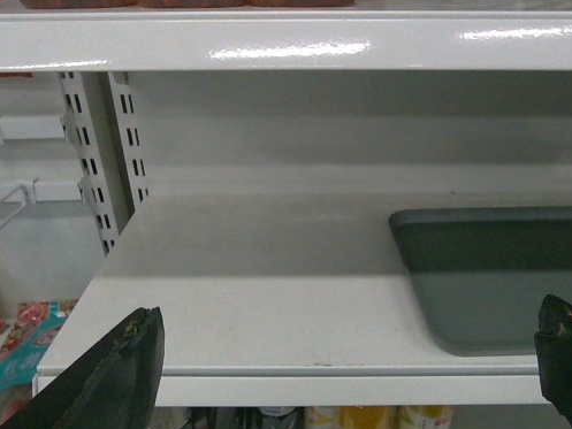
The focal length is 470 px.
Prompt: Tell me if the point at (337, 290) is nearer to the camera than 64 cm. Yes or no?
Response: Yes.

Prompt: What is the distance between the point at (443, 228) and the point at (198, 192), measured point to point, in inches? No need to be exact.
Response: Close to 14 in.

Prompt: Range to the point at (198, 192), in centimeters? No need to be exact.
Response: 71 cm, roughly.

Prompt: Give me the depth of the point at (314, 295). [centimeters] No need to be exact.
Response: The depth is 50 cm.

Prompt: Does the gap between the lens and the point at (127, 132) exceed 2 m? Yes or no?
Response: No.

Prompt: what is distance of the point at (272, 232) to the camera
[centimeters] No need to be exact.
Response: It's 62 cm away.

